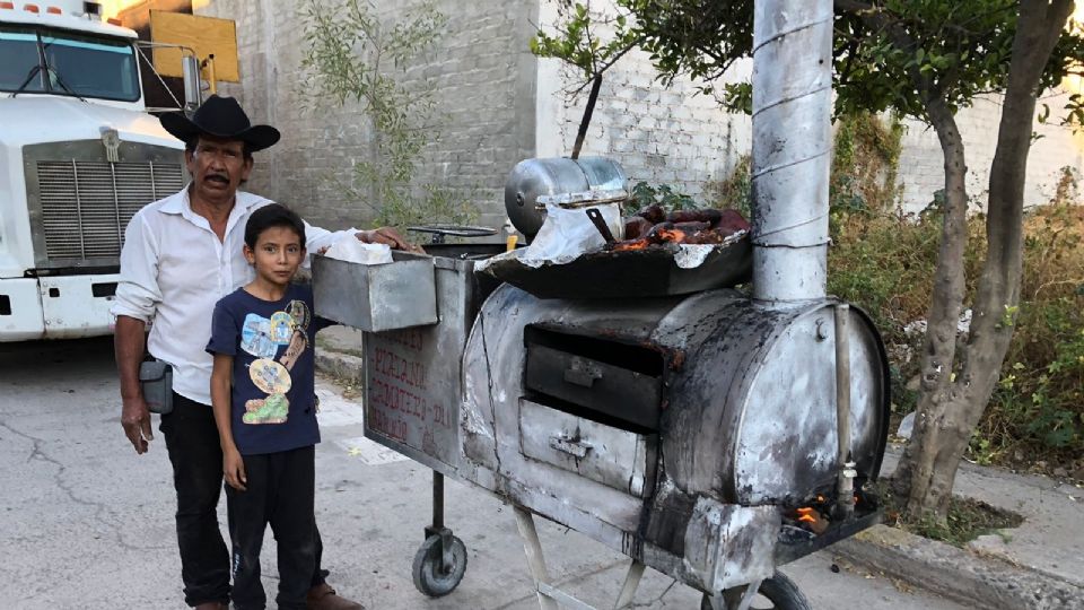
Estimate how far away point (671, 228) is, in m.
2.15
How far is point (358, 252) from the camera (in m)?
2.46
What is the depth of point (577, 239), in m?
2.01
